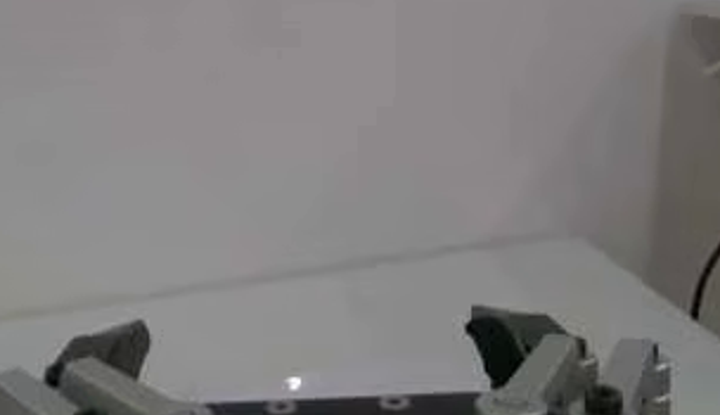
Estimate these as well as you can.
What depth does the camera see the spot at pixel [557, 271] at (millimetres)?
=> From the lens, the spot at pixel [557, 271] is about 750 mm away.
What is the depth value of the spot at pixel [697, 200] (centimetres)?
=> From the viewpoint of this photo, the spot at pixel [697, 200] is 86.0 cm away.
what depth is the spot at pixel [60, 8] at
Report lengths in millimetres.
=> In this image, the depth of the spot at pixel [60, 8] is roughly 653 mm.
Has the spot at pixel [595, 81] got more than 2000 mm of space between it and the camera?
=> nope
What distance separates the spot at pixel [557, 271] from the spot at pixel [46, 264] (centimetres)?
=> Straight-line distance, the spot at pixel [557, 271] to the spot at pixel [46, 264]: 48.0 cm.
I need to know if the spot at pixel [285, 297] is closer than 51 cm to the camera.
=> nope
